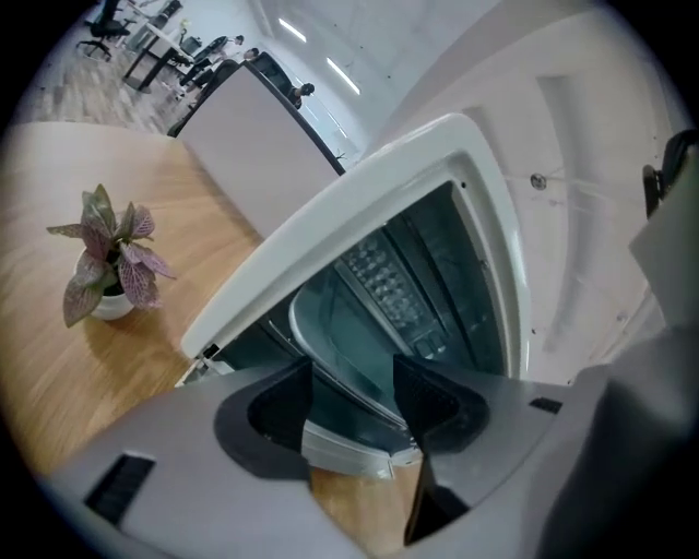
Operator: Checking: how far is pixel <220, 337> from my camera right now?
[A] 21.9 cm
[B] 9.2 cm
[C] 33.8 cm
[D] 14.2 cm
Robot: [B] 9.2 cm
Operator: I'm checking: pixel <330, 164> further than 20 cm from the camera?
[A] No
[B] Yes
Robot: [B] Yes
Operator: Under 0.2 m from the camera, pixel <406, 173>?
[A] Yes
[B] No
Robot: [A] Yes
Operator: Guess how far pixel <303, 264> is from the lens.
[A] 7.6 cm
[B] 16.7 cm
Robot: [A] 7.6 cm
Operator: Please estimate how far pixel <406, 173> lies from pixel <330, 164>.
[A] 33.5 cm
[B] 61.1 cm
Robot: [A] 33.5 cm
